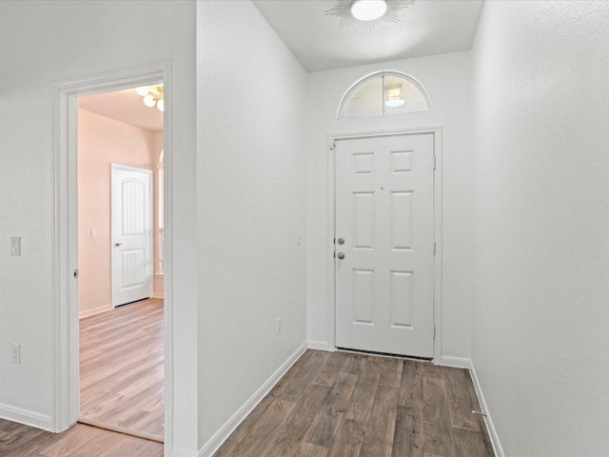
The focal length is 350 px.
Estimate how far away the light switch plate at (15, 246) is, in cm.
221.3
